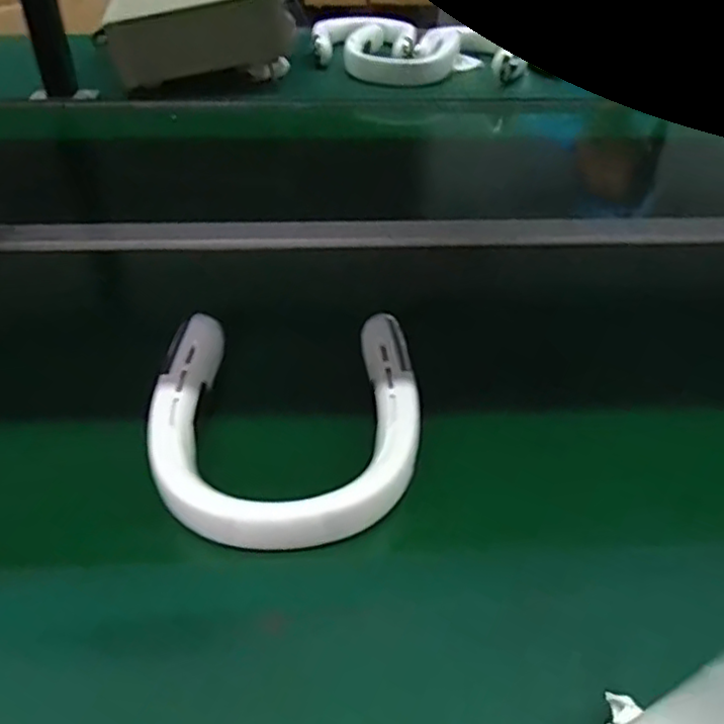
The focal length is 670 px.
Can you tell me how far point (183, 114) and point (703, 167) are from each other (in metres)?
0.966

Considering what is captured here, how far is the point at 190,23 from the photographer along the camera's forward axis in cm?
102.6

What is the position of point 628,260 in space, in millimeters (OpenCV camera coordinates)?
(491, -187, 1240)

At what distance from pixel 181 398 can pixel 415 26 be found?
977 mm

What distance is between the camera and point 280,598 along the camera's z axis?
401mm

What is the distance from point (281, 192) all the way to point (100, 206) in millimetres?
309

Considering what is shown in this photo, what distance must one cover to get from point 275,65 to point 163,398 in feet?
2.607

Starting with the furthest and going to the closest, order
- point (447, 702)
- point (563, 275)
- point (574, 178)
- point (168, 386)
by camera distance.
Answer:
point (574, 178)
point (563, 275)
point (168, 386)
point (447, 702)

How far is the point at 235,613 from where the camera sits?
392 mm

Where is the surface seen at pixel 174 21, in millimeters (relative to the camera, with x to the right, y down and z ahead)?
(-285, -517, 1022)

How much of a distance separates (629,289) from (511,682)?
1031 mm

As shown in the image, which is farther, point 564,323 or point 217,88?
point 564,323

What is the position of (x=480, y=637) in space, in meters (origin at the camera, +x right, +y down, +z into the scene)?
(0.069, 0.159, 0.389)

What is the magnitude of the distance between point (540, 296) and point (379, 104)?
491mm

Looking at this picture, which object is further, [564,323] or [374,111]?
[564,323]

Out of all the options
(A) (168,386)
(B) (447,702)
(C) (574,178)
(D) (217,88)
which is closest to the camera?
(B) (447,702)

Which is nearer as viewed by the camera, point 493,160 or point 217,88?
point 217,88

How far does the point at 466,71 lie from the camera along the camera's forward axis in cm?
114.9

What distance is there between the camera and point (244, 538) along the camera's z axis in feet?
1.370

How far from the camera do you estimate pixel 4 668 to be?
0.386 meters

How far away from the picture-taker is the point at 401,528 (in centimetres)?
45.1

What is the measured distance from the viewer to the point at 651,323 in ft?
4.115

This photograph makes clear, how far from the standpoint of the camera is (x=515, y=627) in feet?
1.284
